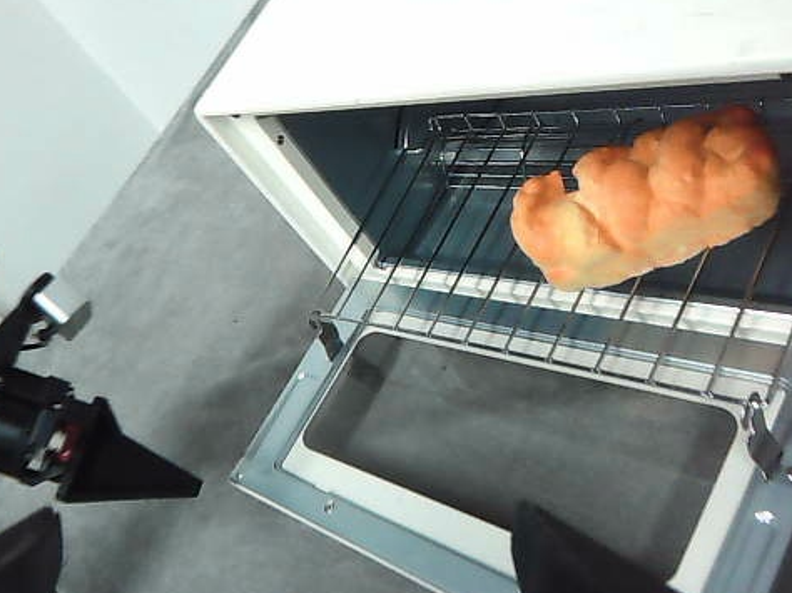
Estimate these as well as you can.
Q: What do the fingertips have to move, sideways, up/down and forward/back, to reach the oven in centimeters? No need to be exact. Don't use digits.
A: Right nine centimetres; up eight centimetres; forward twenty centimetres
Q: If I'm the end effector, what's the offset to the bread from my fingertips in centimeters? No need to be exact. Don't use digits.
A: Right fifteen centimetres; up two centimetres; forward twenty-one centimetres
